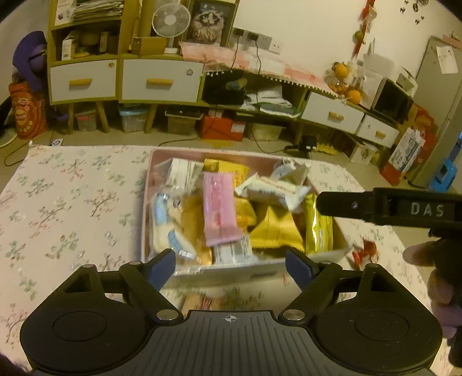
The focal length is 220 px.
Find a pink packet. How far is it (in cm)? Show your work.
Pixel: (218, 212)
Endpoints: (203, 210), (235, 205)
Size in pixels = √((235 - 203)² + (210 - 205)²) = 32 px
Actual size ≈ 3.5 cm
Distance = focal length · actual size / size in pixels = 220 · 3.5 / 32 = 24.1 cm
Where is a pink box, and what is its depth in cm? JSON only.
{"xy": [184, 153], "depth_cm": 31.7}
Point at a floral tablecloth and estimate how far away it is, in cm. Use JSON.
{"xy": [72, 202], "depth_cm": 25.0}
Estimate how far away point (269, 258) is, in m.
0.24
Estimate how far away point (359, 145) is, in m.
1.28
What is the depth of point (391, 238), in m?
0.36
